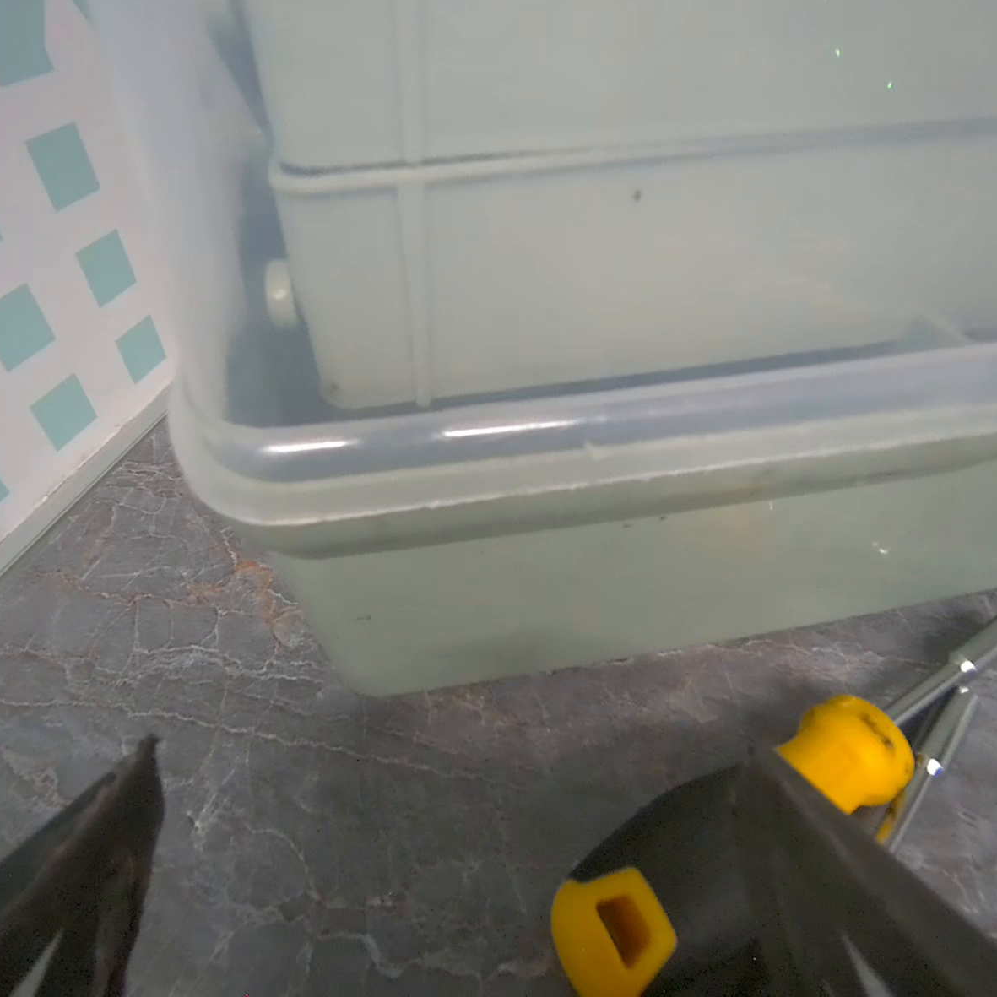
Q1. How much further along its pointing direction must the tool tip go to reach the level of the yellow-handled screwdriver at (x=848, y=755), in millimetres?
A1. Around 37 millimetres to go.

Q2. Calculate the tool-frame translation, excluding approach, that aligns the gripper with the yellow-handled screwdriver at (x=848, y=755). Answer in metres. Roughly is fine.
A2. You'd move 0.10 metres to the right and 0.04 metres down.

